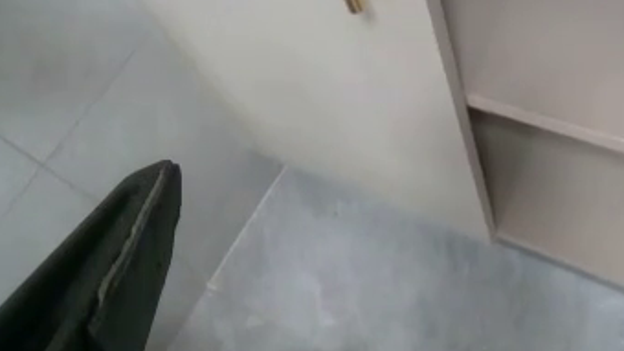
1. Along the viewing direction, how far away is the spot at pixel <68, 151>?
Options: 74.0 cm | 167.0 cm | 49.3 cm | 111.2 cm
74.0 cm
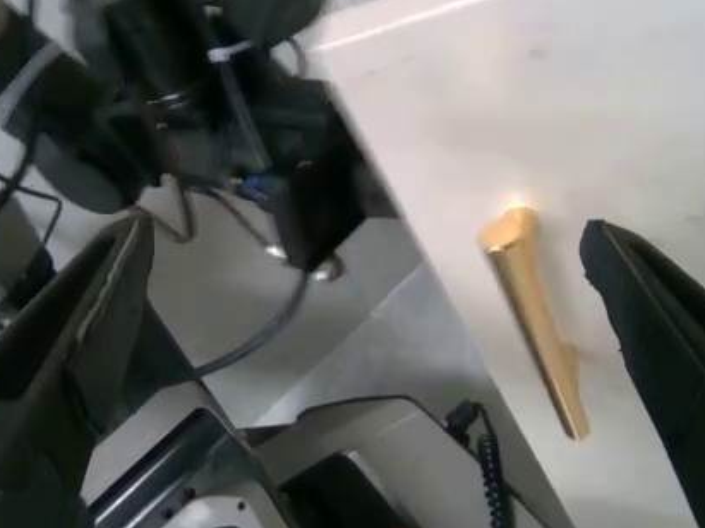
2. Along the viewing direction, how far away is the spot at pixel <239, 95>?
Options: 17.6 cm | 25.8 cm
25.8 cm
